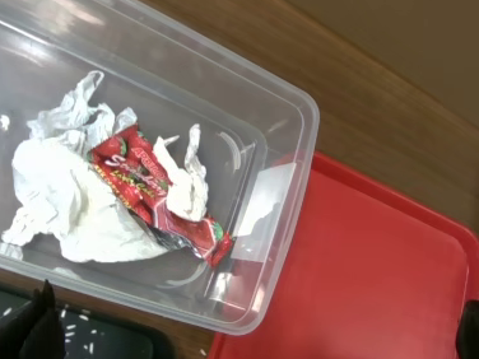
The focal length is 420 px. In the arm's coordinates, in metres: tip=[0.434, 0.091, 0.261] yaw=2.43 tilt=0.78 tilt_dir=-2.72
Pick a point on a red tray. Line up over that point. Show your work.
Red tray: at (352, 341)
Going straight down, the gripper lands at: (130, 284)
Gap right in the image: about 0.219 m
Gap up in the image: about -0.054 m
Image right, in the arm's axes = (cos(yaw), sin(yaw)) = (cos(2.43), sin(2.43)) = (-0.757, 0.653)
Image up, in the arm's axes = (-sin(yaw), cos(yaw)) = (-0.653, -0.757)
Move = gap right * image right + gap up * image up = 0.219 * (-0.757, 0.653) + (-0.054) * (-0.653, -0.757) = (-0.131, 0.184) m
Goal = tip + move = (0.434, 0.091) + (-0.131, 0.184) = (0.303, 0.275) m
Length of the move = sqrt((-0.131)^2 + 0.184^2) = 0.226 m
Lined up to begin with (within 0.02 m)? 0.226 >= 0.02, so no
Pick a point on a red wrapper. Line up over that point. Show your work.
Red wrapper: at (128, 167)
Going straight down, the gripper lands at: (130, 284)
Gap right in the image: about -0.011 m
Gap up in the image: about 0.092 m
Image right, in the arm's axes = (cos(yaw), sin(yaw)) = (cos(2.43), sin(2.43)) = (-0.757, 0.653)
Image up, in the arm's axes = (-sin(yaw), cos(yaw)) = (-0.653, -0.757)
Move = gap right * image right + gap up * image up = -0.011 * (-0.757, 0.653) + 0.092 * (-0.653, -0.757) = (-0.052, -0.077) m
Goal = tip + move = (0.434, 0.091) + (-0.052, -0.077) = (0.382, 0.014) m
Length of the move = sqrt((-0.052)^2 + (-0.077)^2) = 0.093 m
Lined up to begin with (within 0.02 m)? 0.093 >= 0.02, so no
